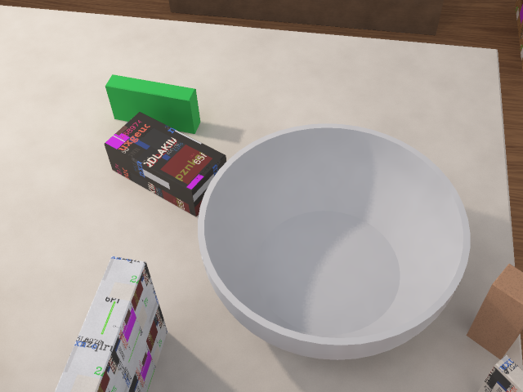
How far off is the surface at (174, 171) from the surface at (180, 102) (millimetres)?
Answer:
79
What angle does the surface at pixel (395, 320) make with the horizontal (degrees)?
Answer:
41
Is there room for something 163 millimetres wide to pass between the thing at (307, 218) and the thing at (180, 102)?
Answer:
No.
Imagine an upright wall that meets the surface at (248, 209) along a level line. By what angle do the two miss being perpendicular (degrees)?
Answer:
51
